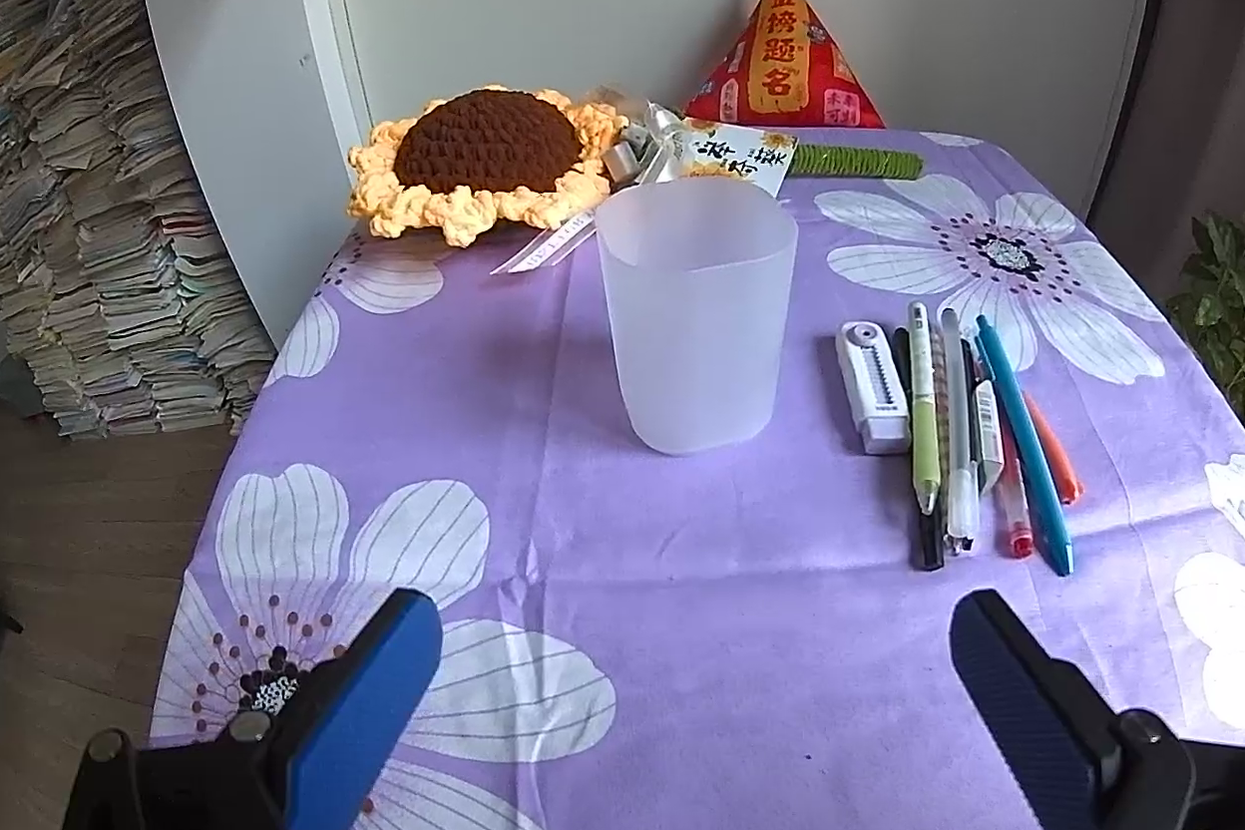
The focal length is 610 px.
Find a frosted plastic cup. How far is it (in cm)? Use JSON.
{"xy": [696, 312], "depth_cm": 20.7}
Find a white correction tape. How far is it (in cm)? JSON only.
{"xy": [871, 389], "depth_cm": 26.9}
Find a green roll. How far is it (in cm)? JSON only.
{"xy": [854, 162], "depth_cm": 43.1}
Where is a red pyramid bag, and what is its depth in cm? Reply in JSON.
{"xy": [783, 58], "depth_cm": 52.5}
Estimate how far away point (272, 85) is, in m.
0.493
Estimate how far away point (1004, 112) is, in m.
0.702
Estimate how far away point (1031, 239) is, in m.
0.392
